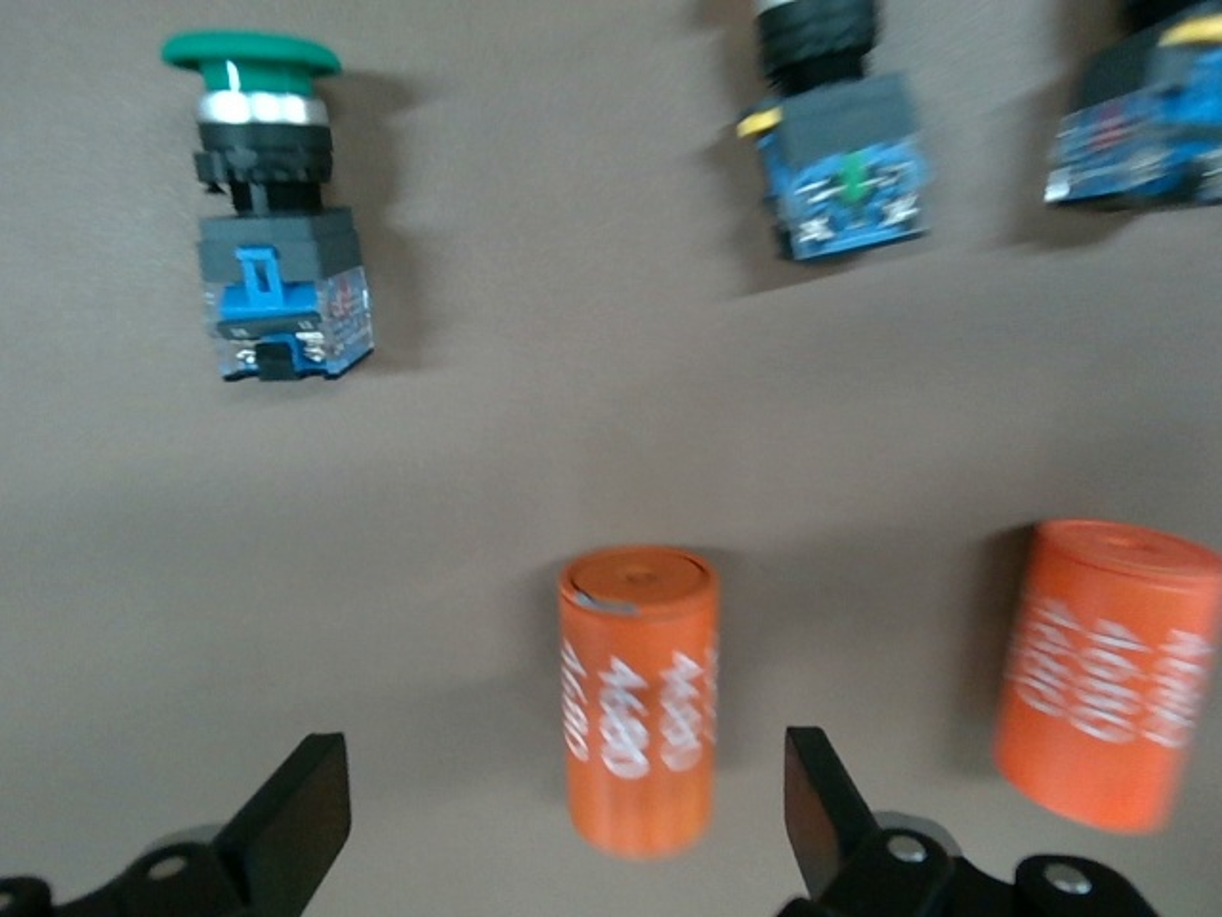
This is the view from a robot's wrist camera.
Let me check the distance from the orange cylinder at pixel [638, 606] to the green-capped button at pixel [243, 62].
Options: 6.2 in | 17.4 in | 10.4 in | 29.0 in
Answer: 6.2 in
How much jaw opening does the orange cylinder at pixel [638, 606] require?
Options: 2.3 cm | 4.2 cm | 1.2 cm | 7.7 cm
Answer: 4.2 cm
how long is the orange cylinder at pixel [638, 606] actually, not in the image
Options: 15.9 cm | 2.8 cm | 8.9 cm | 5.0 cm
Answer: 8.9 cm
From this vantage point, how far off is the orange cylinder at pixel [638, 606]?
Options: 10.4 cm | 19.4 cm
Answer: 19.4 cm
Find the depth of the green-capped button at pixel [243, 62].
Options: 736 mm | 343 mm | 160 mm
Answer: 160 mm
